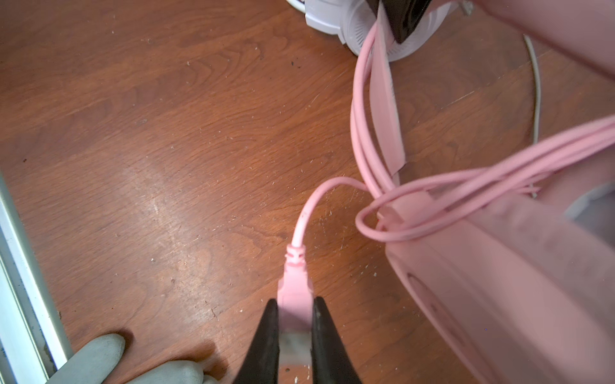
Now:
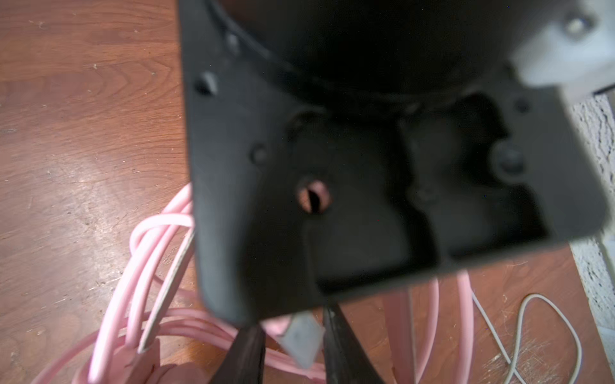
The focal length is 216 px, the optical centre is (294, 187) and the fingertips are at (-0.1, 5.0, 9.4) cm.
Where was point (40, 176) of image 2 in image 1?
[167, 151]
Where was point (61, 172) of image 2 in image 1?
[179, 146]
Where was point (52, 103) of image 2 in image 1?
[165, 96]
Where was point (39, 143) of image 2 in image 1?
[162, 127]
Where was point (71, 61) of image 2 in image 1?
[172, 63]
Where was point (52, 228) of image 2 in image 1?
[180, 187]
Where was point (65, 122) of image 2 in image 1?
[176, 109]
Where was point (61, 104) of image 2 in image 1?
[171, 96]
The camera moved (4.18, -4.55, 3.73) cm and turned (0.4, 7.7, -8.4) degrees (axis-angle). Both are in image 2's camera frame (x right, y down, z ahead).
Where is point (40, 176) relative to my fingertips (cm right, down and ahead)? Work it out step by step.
Same point in image 1: (167, 151)
Lens distortion: small
Corrected for the turn = (167, 151) rotated by (-0.4, -7.7, 8.4) degrees = (132, 127)
Parallax in x = 132 - 40 = 92 px
Pixels from centre = 132 - 294 = -162 px
Depth = (focal length · move right - pixels from centre · move ahead) / parallax = (216 · 4.18 - (-162) · 3.73) / 92 = (902.88 - (-604.26)) / 92 = 1507.14 / 92 = 16.4 cm
Right of the camera ≈ -19.4 cm
Down from the camera ≈ -0.7 cm
Offset = (right, down, depth) - fingertips = (-19.4, -0.7, 16.4) - (-0.1, 5.0, 9.4) = (-19.3, -5.7, 7.0) cm
Between the fingers? no
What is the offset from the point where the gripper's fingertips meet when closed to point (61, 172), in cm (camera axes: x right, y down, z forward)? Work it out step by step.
Same point in image 1: (179, 146)
Lens distortion: small
Corrected for the turn = (179, 146) rotated by (-0.4, -7.7, 8.4) degrees = (147, 124)
Parallax in x = 147 - 61 = 86 px
Pixels from centre = 147 - 294 = -147 px
Depth = (focal length · move right - pixels from centre · move ahead) / parallax = (216 · 4.18 - (-147) · 3.73) / 86 = (902.88 - (-548.31)) / 86 = 1451.19 / 86 = 16.9 cm
Right of the camera = (x - centre x) · depth / focal length = (61 - 294) · 16.9 / 216 = -18.2 cm
Down from the camera = (y - centre y) · depth / focal length = (172 - 187) · 16.9 / 216 = -1.2 cm
Offset = (right, down, depth) - fingertips = (-18.2, -1.2, 16.9) - (-0.1, 5.0, 9.4) = (-18.1, -6.2, 7.5) cm
Between the fingers? no
